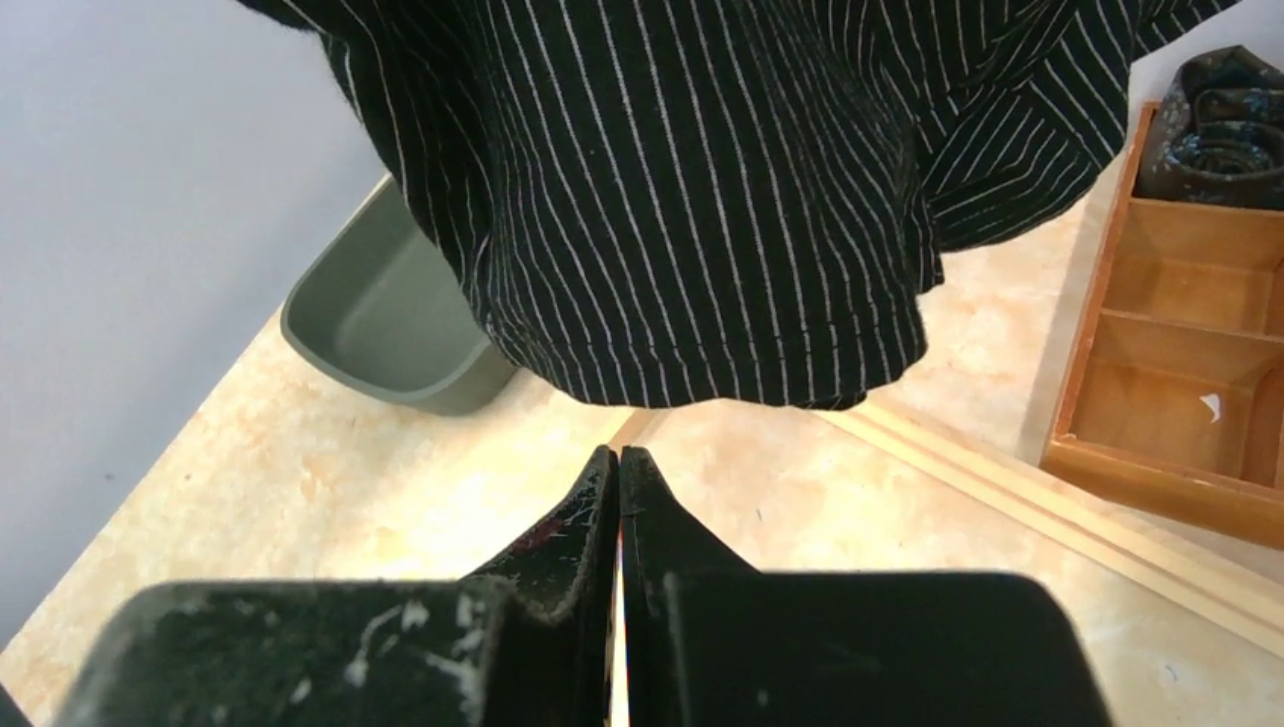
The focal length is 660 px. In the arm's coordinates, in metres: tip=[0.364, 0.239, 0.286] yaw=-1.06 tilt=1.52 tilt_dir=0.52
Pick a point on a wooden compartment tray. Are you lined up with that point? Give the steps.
Wooden compartment tray: pixel (1165, 438)
Where the gripper would land if lowered straight down: (789, 689)
Offset right in the picture ≈ 0.220 m
Offset up in the picture ≈ 0.107 m
Picture right, in the arm's axes = (cos(yaw), sin(yaw)) = (cos(-1.06), sin(-1.06)) = (0.489, -0.872)
Picture up, in the arm's axes = (-sin(yaw), cos(yaw)) = (0.872, 0.489)
Move = offset right · picture right + offset up · picture up = 0.220 · (0.489, -0.872) + 0.107 · (0.872, 0.489) = (0.201, -0.140) m
Target = tip + move = (0.364, 0.239) + (0.201, -0.140) = (0.565, 0.099) m
Length of the move = √(0.201² + (-0.140)²) = 0.245 m
Lined up (within 0.02 m)? 0.245 ≥ 0.02, so no
